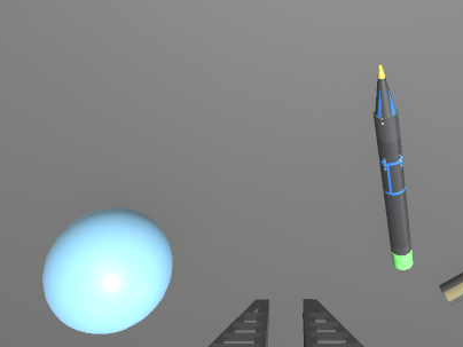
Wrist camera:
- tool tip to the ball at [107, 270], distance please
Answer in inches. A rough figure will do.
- 2 in
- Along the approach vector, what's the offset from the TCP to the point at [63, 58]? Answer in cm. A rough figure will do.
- 2 cm
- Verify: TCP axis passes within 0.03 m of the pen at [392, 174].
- no
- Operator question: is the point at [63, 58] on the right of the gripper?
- no
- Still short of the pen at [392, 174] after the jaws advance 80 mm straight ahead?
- no
